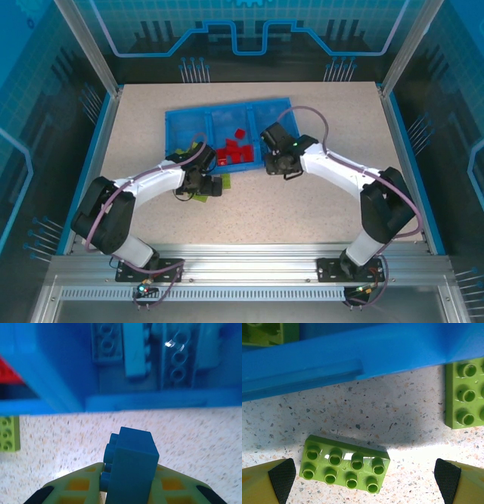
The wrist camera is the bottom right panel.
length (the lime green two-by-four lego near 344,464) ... 6.3 cm
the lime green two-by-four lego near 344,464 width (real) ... 3.3 cm
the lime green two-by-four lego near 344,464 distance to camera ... 11.0 cm
